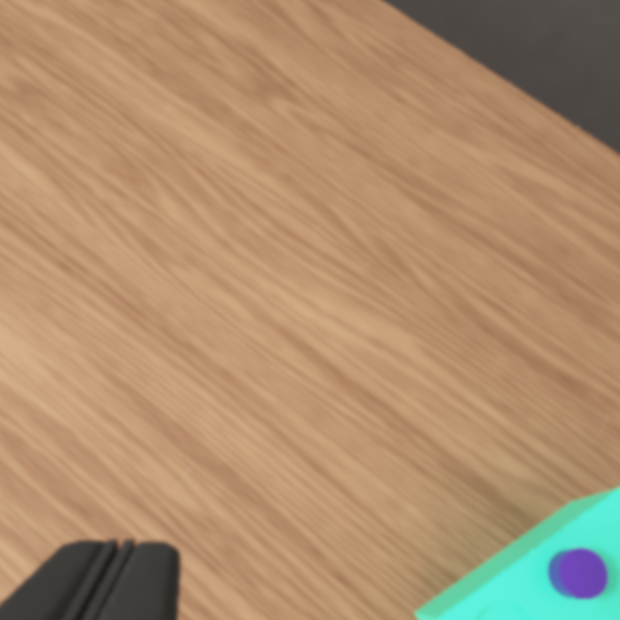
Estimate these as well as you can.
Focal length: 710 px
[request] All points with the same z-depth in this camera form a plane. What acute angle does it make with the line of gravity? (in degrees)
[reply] approx. 69 deg
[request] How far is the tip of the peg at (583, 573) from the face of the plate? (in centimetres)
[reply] approx. 2 cm
